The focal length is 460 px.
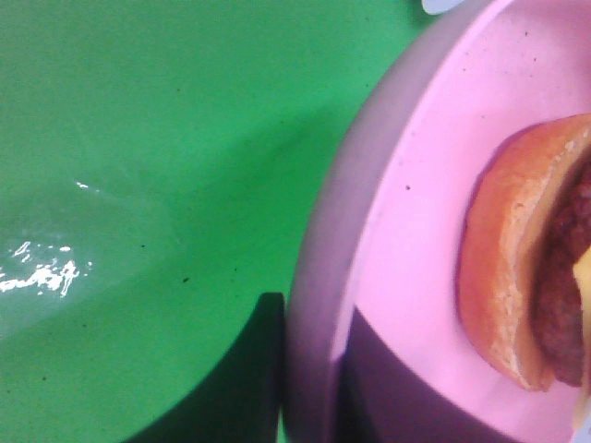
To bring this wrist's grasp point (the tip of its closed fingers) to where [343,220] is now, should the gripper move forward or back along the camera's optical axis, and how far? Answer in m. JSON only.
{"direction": "back", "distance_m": 0.031}

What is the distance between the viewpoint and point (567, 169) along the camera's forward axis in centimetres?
15.0

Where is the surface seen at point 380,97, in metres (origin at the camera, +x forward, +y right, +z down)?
(0.096, 0.018, -0.022)

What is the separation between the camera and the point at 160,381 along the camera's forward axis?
261 mm

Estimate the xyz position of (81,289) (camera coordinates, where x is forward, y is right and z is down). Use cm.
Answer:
(22.8, -10.5, 4.2)

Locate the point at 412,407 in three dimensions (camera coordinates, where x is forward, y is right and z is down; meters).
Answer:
(0.070, 0.017, 0.030)

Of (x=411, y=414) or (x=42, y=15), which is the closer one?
(x=411, y=414)

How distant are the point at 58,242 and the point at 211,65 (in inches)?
4.63

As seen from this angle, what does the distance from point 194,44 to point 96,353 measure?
0.546 ft

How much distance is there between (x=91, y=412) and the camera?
24.0 centimetres

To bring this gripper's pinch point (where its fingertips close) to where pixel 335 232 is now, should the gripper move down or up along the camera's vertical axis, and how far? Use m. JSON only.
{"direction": "up", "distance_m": 0.026}

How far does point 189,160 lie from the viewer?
0.822 ft

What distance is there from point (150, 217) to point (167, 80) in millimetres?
71

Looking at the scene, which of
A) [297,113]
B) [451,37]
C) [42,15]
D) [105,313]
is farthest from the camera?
[297,113]

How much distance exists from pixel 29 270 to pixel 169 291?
2.74 inches

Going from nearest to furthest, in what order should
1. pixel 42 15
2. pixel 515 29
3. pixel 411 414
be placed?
1. pixel 411 414
2. pixel 515 29
3. pixel 42 15

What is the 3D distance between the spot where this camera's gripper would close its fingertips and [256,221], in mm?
166

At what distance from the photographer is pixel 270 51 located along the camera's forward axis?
0.269m

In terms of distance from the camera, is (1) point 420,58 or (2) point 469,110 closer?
(1) point 420,58

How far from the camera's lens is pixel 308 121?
0.295 m

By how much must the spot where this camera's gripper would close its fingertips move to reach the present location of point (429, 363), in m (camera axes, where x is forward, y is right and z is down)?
(0.029, 0.043, 0.020)

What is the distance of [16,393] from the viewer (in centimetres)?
21.8

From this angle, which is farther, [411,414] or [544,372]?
[544,372]

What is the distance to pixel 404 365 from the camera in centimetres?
8.5

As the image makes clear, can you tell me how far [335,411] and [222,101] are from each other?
199 millimetres

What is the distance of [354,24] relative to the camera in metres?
0.303

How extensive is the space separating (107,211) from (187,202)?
0.138ft
